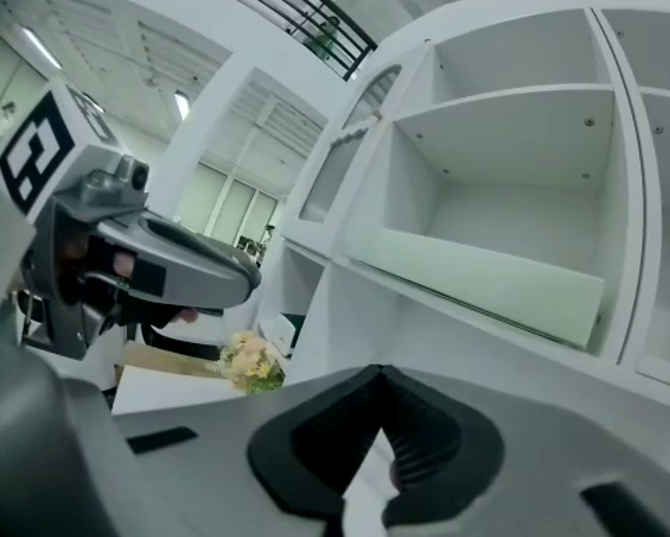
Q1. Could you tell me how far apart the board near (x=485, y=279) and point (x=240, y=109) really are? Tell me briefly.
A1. 301 centimeters or so.

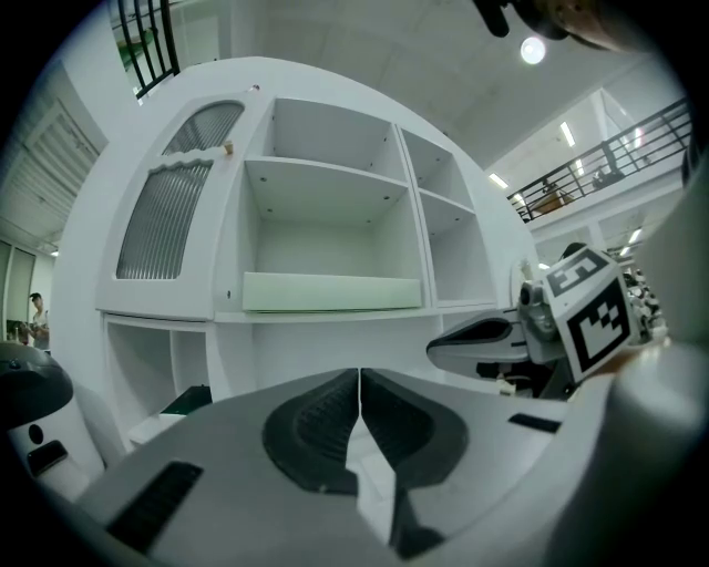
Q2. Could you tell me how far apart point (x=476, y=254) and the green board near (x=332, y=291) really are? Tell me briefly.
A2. 51 centimeters or so.

